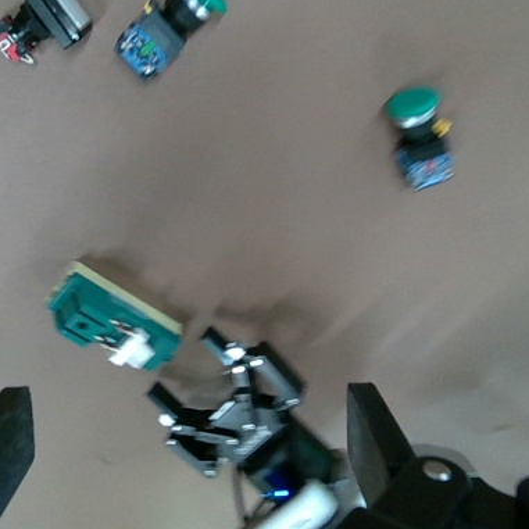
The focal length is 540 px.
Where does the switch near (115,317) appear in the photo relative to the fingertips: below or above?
above
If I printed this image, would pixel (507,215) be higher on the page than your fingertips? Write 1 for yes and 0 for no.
1
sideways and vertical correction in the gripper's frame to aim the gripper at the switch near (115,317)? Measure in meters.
left by 0.081, down by 0.078
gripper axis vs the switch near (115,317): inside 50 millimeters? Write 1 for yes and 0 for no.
0
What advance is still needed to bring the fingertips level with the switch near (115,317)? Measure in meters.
0.294
